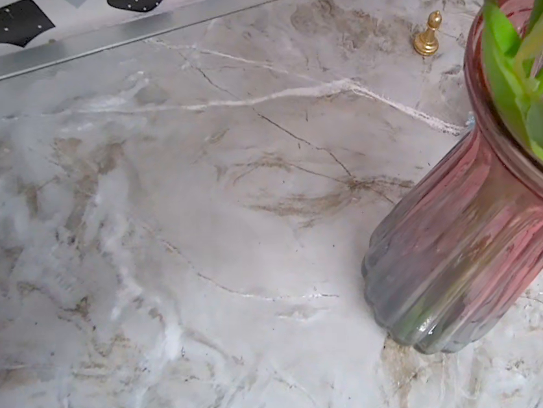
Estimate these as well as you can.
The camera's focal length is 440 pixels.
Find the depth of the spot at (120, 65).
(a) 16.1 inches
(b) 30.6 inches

a

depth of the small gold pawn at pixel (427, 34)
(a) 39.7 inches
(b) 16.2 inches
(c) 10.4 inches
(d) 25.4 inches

b

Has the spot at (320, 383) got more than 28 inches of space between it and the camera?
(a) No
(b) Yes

a

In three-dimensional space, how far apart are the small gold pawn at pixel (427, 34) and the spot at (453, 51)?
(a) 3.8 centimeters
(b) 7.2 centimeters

a

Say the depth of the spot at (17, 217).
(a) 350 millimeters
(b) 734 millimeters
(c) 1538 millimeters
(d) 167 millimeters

a

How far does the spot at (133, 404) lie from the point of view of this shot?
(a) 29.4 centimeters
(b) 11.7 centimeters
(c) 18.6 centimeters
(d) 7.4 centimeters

a

